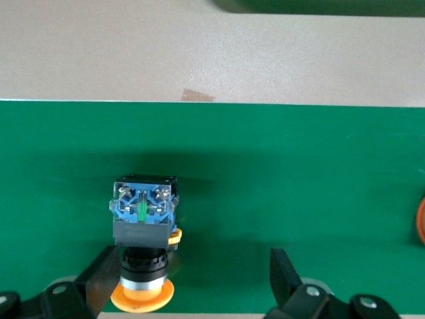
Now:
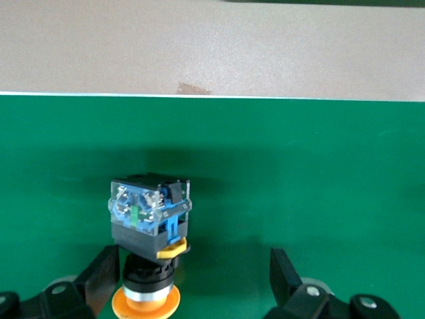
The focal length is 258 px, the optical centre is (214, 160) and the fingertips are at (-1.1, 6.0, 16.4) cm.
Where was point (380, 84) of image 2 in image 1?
[376, 89]
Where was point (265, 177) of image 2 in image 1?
[262, 178]
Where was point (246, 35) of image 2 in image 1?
[247, 44]
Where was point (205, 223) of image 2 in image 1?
[200, 221]
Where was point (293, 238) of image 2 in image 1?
[288, 237]
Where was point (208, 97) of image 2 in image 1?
[211, 102]
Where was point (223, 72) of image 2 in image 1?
[225, 79]
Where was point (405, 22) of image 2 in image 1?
[399, 31]
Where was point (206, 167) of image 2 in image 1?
[204, 169]
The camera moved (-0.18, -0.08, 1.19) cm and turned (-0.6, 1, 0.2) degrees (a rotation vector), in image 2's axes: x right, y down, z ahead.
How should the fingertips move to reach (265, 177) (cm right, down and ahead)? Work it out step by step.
Match in image 1: (262, 178)
Lens distortion: small
With the camera's turn undone = (262, 178) rotated by (0.6, -1, -0.2) degrees = (257, 175)
Shift in x = 257 - 265 = -8 px, too small to triangulate
Estimated depth ≈ 15.8 cm
Right of the camera = (x - centre x) × depth / focal length = (265 - 214) × 15.8 / 258 = 3.1 cm
Down from the camera = (y - centre y) × depth / focal length = (177 - 160) × 15.8 / 258 = 1.0 cm
Offset = (right, down, depth) - fingertips = (3.1, 1.0, 15.8) - (-1.1, 6.0, 16.4) = (4.2, -5.0, -0.6) cm
If I closed now, would that point be between the fingertips? no
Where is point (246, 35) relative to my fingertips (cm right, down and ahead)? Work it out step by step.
Match in image 1: (247, 44)
Lens distortion: small
With the camera's turn undone = (247, 44) rotated by (0.6, -1, -0.2) degrees = (242, 41)
Shift in y = 41 - 35 = 6 px, too small to triangulate
Estimated depth ≈ 21.1 cm
Right of the camera = (x - centre x) × depth / focal length = (246 - 214) × 21.1 / 258 = 2.6 cm
Down from the camera = (y - centre y) × depth / focal length = (35 - 160) × 21.1 / 258 = -10.2 cm
Offset = (right, down, depth) - fingertips = (2.6, -10.2, 21.1) - (-1.1, 6.0, 16.4) = (3.7, -16.2, 4.7) cm
If I closed now, would that point be between the fingertips? no
